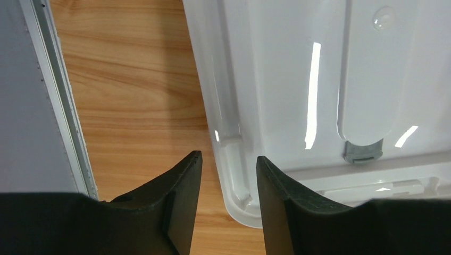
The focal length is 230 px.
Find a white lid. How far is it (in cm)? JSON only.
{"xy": [324, 71], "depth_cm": 14.7}
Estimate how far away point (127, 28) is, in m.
0.135
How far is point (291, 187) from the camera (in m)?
0.090
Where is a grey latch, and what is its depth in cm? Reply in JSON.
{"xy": [359, 154], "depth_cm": 17.5}
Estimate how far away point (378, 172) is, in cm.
18.3
